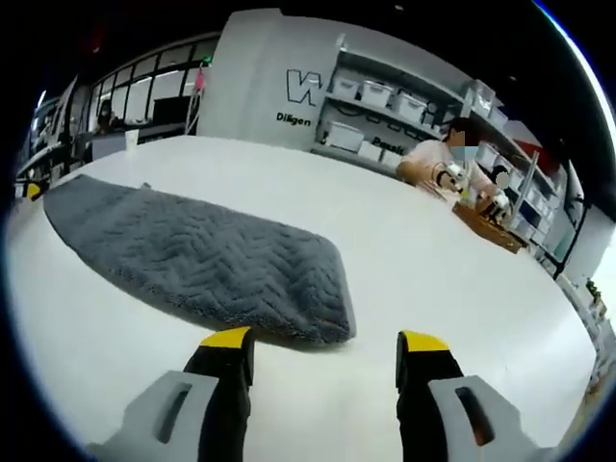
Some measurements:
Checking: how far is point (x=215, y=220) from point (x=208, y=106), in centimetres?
288.2
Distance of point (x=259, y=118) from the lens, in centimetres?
229.8
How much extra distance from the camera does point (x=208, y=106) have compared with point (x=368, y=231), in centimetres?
168.5
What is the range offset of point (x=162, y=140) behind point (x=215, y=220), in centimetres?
48.9
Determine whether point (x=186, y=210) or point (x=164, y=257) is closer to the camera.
point (x=164, y=257)
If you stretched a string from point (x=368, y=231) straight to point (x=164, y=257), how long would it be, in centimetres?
31.7
